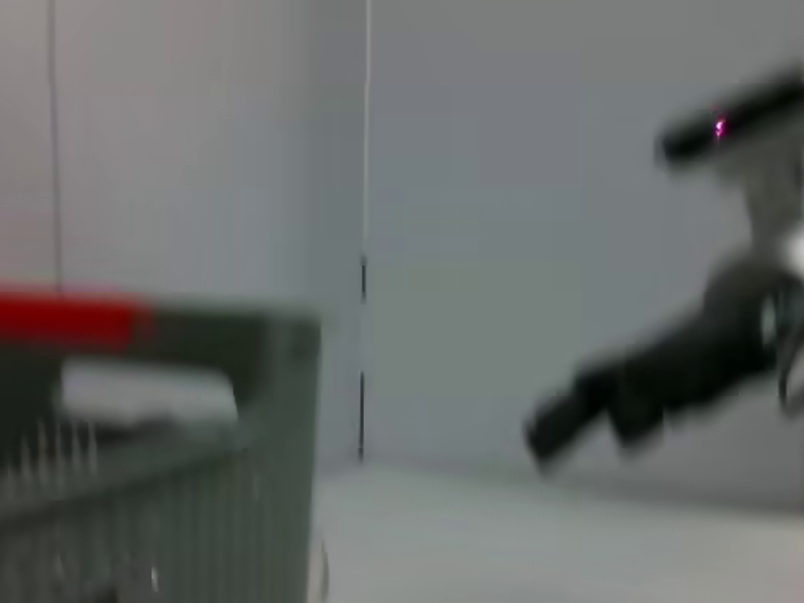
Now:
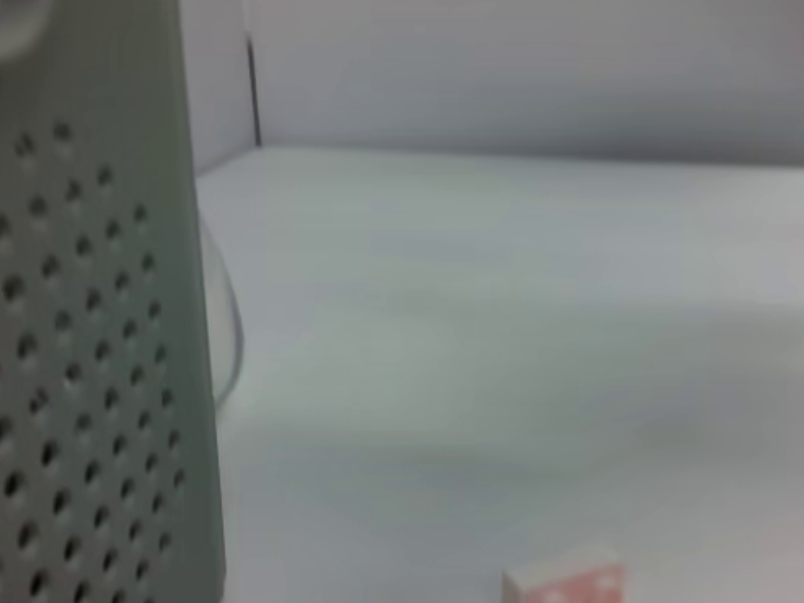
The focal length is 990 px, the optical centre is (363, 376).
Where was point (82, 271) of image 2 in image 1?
[255, 519]
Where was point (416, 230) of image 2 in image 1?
[469, 529]
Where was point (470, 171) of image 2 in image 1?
[520, 490]
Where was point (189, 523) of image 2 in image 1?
out of view
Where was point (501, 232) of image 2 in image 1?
[533, 537]
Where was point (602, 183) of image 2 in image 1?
[621, 509]
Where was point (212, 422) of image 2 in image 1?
out of view
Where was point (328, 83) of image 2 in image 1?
[419, 414]
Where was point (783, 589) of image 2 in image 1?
out of view
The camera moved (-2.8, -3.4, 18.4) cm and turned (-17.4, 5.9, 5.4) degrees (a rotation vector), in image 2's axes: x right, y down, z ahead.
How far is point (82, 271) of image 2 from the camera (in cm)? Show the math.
Same point in image 1: (255, 519)
Lens distortion: small
Without the rotation = (255, 519) rotated by (17.4, -5.9, -5.4) degrees = (149, 231)
Parallax in x = 149 - 82 = 67 px
Pixels from centre = 149 - 363 = -214 px
Depth = (focal length × move right - pixels from centre × move ahead) / parallax = (990 × (-2.8) - (-214) × 18.4) / 67 = (-2772 - (-3937.6)) / 67 = 1165.6 / 67 = 17.4 cm
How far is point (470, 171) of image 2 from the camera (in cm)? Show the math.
Same point in image 1: (520, 490)
Lens distortion: small
Without the rotation = (520, 490) rotated by (17.4, -5.9, -5.4) degrees = (413, 177)
Parallax in x = 413 - 470 = -57 px
Pixels from centre = 413 - 363 = 50 px
Depth = (focal length × move right - pixels from centre × move ahead) / parallax = (990 × (-2.8) - 50 × 18.4) / (-57) = (-2772 - 920) / (-57) = -3692 / (-57) = 64.8 cm
